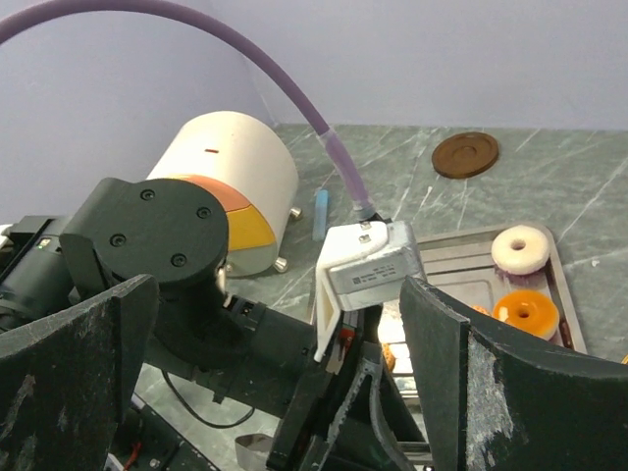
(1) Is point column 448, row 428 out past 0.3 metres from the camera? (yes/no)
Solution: no
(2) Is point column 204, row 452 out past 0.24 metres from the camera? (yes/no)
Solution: yes
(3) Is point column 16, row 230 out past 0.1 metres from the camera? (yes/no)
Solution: yes
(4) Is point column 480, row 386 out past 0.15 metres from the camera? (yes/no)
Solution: no
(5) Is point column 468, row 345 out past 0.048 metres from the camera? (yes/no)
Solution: yes
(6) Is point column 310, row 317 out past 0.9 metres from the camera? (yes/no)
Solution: no
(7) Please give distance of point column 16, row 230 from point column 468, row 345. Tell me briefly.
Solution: Best guess: 0.281 metres.
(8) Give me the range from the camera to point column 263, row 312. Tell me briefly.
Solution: 0.247 metres from the camera.
